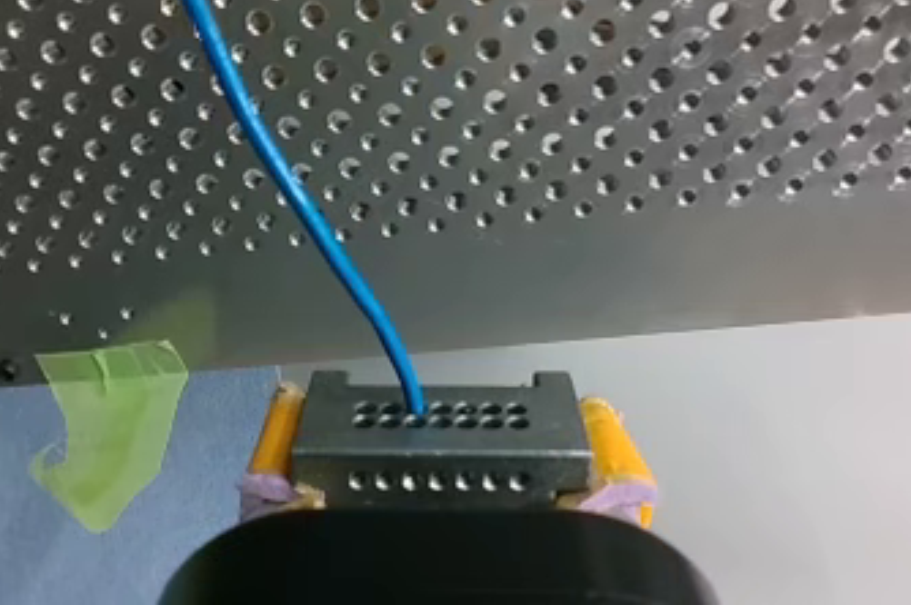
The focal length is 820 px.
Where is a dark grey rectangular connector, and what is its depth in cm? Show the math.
Location: (495, 451)
Edges: (296, 439), (587, 442)
Size in pixels = sqrt((587 - 296)^2 + (442 - 439)^2) = 291 px
True size: about 3.9 cm
Depth = focal length * true size / size in pixels = 820 * 3.9 / 291 = 11.0 cm
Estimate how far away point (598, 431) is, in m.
0.120
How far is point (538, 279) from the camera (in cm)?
35.4
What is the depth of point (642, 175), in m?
0.322
